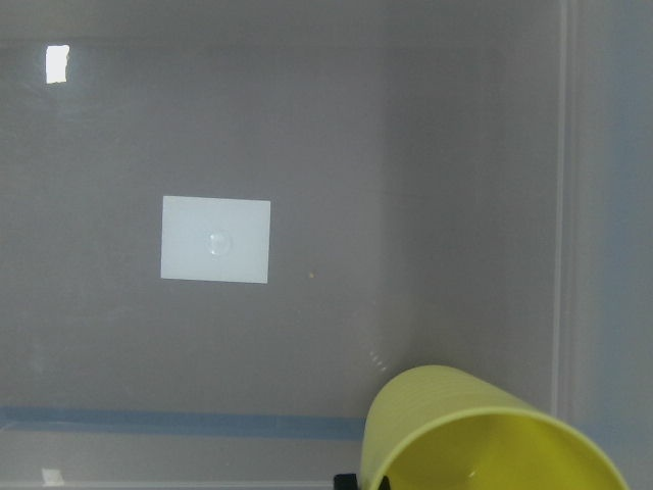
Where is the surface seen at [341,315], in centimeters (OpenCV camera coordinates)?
(0.6, 2.9, 20.0)

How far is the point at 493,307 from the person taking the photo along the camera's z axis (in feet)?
0.655

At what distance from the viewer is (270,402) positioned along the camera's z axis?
201 mm

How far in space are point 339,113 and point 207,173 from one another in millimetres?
59

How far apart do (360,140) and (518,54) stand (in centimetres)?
7.3

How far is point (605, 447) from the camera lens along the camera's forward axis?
20.0cm

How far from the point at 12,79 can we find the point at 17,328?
0.337 feet

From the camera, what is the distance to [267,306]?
19.9 cm

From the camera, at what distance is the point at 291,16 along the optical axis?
19.2 cm

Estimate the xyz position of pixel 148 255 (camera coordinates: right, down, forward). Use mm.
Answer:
(-74, 3, 196)

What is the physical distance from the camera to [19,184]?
194 mm

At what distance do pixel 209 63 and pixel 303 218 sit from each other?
0.240ft

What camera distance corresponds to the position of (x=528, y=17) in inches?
7.60

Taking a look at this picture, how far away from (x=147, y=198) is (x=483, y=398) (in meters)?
0.152

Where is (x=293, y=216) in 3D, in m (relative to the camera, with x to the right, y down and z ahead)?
(-0.014, -0.013, 0.197)

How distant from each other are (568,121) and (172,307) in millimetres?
181

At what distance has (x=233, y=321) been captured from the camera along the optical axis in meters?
0.199

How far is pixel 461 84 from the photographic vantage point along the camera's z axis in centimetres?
19.4
